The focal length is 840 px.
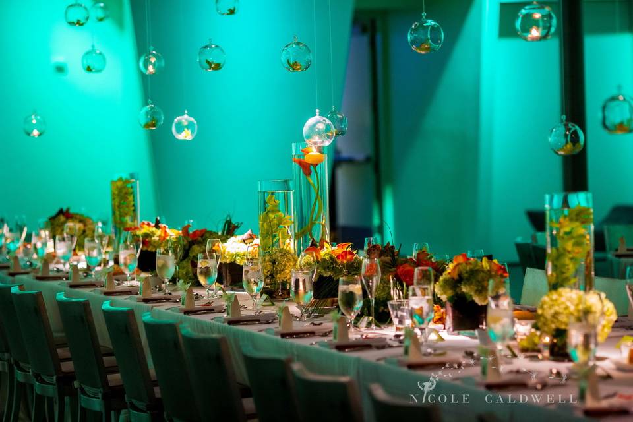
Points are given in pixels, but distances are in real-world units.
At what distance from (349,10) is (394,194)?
4.52 m

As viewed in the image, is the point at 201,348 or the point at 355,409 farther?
the point at 201,348

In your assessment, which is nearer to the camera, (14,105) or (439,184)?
(14,105)

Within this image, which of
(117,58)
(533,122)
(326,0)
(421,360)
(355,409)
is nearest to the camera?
(355,409)

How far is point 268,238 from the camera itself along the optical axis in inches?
168

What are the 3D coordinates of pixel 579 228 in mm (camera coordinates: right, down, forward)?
(815, 54, 2609)

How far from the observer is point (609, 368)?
2326mm

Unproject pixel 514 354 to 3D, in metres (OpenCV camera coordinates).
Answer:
(0.60, 0.43, 2.55)

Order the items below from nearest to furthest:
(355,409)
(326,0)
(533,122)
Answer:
1. (355,409)
2. (326,0)
3. (533,122)

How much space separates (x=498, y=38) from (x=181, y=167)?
5794 mm

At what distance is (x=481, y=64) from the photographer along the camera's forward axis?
11.4 metres

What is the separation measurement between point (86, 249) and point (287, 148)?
4.05m

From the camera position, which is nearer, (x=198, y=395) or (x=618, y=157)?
(x=198, y=395)

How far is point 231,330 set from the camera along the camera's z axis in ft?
11.2

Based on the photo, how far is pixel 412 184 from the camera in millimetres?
12555

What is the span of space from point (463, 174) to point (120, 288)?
7581 mm

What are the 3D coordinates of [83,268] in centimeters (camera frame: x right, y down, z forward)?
(-161, 40, 582)

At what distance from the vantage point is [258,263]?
3643 mm

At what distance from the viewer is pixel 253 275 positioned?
3.63 meters

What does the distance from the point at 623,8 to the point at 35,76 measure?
28.7 ft

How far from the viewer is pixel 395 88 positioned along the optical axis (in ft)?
42.3

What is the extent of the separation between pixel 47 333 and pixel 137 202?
289 centimetres

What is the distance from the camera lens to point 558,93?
42.7 ft
